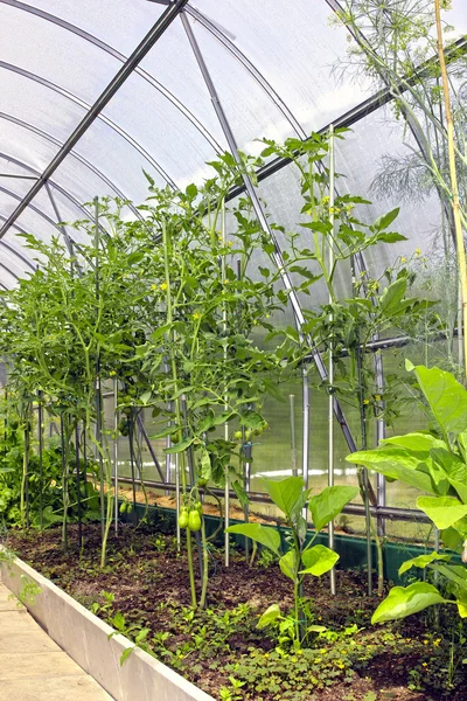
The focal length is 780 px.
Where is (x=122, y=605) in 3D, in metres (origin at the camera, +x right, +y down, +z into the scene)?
(-0.51, 1.16, 3.54)

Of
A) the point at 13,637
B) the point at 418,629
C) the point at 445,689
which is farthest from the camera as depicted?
the point at 13,637

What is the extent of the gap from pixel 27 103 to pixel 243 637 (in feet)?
18.4

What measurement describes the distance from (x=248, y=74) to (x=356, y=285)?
2.42 metres

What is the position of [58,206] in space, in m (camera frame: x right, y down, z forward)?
(-1.99, -1.64, 8.84)

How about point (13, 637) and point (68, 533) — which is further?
point (68, 533)

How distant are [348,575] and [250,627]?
805 millimetres

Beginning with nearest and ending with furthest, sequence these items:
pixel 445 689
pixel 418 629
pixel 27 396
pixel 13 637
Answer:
pixel 445 689 < pixel 418 629 < pixel 13 637 < pixel 27 396

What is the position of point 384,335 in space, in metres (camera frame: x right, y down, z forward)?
(0.92, -0.09, 4.73)

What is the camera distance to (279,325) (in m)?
5.79

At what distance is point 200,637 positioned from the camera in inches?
116

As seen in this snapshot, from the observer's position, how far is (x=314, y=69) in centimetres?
461

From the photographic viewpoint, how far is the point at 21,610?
4.61m

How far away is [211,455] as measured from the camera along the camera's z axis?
3.44 m

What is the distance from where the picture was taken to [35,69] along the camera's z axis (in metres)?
6.51

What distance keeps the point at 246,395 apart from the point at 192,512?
23.0 inches

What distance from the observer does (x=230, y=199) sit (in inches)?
240

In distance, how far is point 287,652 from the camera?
2.78 metres

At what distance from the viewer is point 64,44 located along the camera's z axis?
6.00m

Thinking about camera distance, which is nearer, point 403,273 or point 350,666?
point 350,666

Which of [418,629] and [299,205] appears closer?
[418,629]

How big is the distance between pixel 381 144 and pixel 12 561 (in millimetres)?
3292

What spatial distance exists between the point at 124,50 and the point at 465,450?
442 cm
